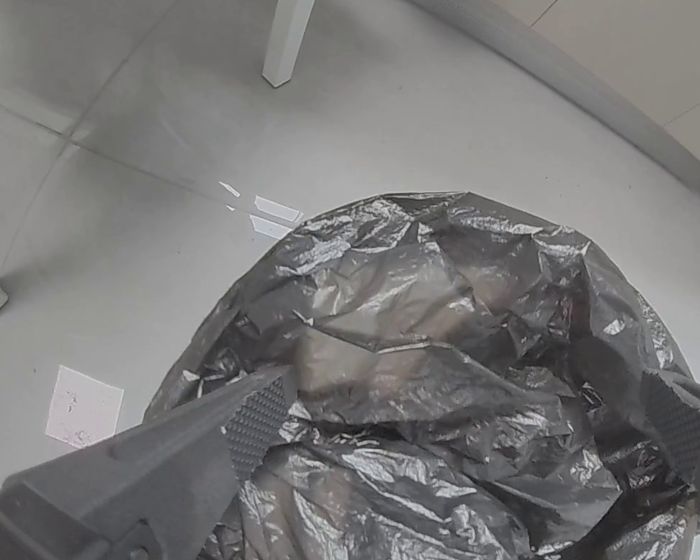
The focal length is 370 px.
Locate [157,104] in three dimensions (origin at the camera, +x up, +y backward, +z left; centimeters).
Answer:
(17.6, -37.1, 22.0)

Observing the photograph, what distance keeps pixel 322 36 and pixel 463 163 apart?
0.889 ft

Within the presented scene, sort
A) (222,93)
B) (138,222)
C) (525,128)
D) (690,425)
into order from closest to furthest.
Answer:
(690,425) → (138,222) → (222,93) → (525,128)

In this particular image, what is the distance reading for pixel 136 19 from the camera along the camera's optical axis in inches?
14.83

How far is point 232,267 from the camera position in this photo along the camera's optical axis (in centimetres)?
36.8

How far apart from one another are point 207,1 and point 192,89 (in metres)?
0.150

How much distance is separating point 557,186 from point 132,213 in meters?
0.589

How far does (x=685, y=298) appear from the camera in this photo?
0.600 metres

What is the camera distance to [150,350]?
32.9 centimetres

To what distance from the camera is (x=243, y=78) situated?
16.10 inches

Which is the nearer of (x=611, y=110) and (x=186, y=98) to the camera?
(x=186, y=98)

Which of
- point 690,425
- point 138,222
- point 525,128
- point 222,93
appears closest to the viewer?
point 690,425

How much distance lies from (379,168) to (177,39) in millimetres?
298

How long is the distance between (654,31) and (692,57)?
10.1cm

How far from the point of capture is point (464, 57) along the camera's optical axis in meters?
0.543

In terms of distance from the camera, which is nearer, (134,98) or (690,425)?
(690,425)

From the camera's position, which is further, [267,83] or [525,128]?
[525,128]

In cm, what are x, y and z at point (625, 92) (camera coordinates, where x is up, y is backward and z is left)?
(33.4, -49.6, -49.5)

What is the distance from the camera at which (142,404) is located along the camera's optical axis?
317 mm

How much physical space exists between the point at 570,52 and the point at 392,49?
1.003 feet

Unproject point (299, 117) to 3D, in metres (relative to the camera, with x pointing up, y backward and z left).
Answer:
(0.187, -0.421, 0.066)

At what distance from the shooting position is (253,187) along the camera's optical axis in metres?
0.389

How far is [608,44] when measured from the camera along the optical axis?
0.421 metres
